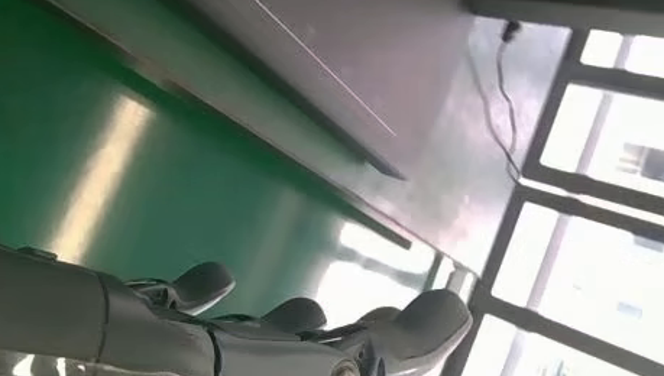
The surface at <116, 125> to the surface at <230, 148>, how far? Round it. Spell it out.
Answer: three inches
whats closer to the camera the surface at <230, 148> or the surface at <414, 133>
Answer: the surface at <230, 148>
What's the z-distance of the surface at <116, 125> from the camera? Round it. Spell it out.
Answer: twelve inches
